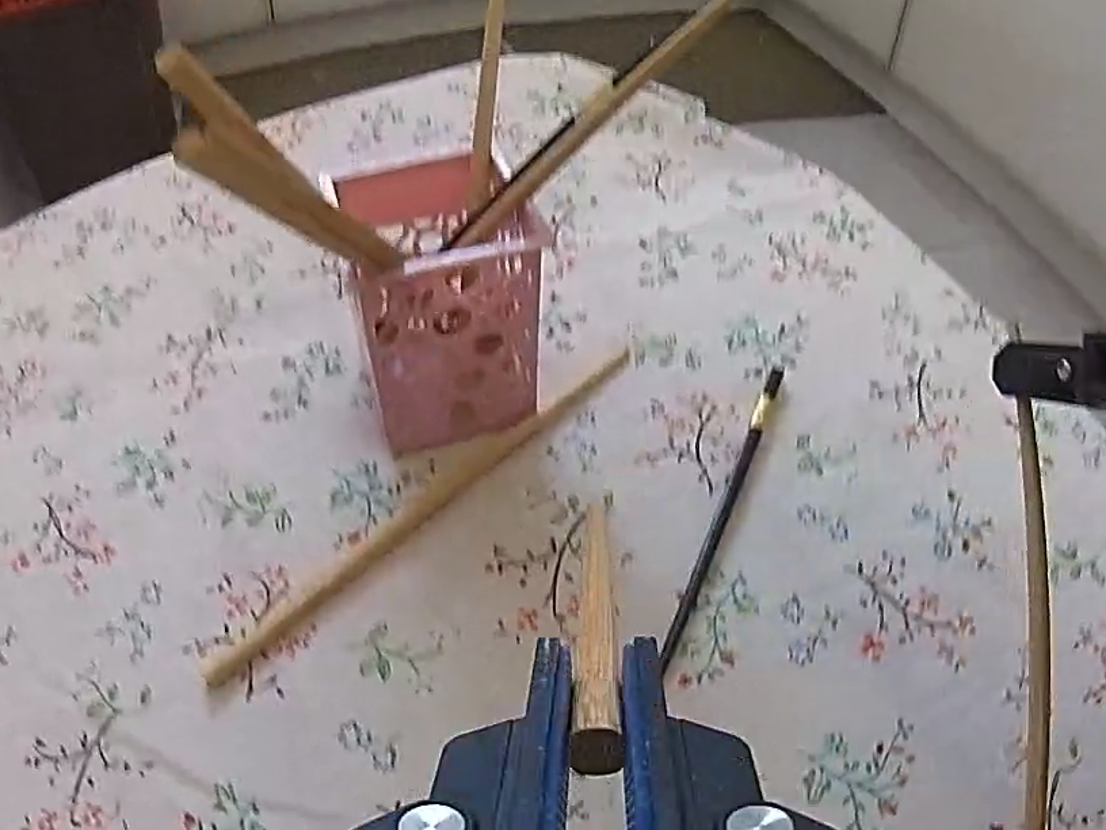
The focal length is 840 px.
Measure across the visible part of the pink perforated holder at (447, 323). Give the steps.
Real size ≈ 12.0 cm
Opposite edges: (427, 158), (485, 431)
Size in the image = √((485 − 427)² + (431 − 158)²) = 279 px
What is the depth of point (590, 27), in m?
1.240
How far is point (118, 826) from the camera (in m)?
0.241
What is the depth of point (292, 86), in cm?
107.4
